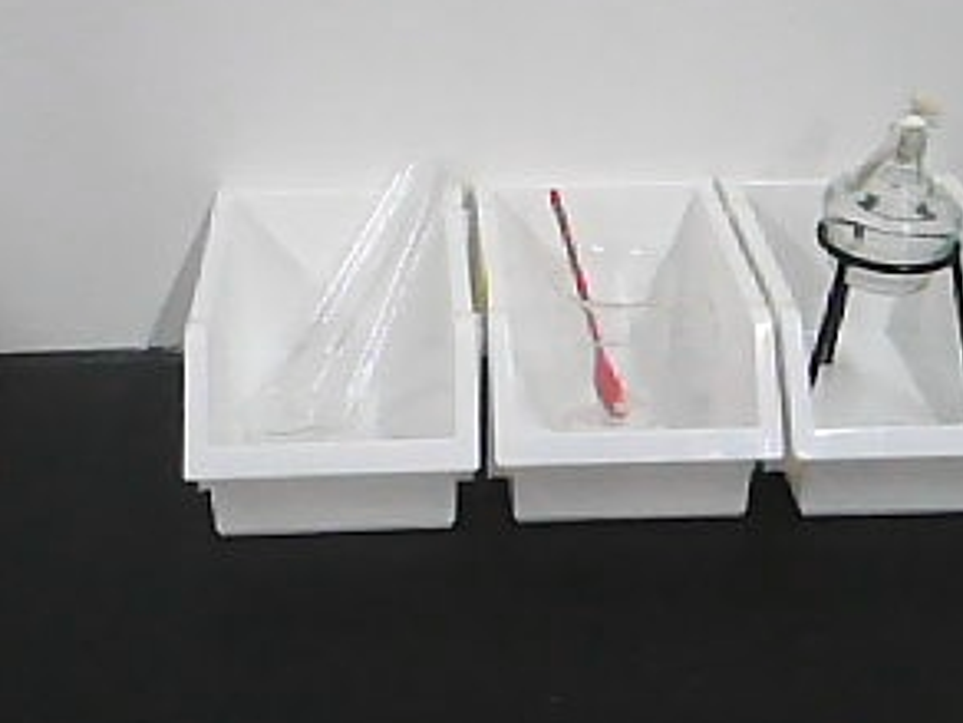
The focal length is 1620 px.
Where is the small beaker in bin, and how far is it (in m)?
(624, 338), 1.013 m
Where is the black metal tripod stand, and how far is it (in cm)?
(839, 269), 103.6 cm
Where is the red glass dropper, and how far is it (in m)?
(608, 381), 0.985 m
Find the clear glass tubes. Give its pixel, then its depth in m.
(321, 374), 0.997 m
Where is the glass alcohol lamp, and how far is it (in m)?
(895, 189), 0.904 m
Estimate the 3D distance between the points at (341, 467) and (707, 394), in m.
0.258
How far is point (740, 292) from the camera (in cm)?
91.9
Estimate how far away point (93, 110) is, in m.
0.993
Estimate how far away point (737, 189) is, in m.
1.032
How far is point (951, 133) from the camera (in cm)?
104.0
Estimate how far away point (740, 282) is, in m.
0.924
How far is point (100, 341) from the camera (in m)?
1.059
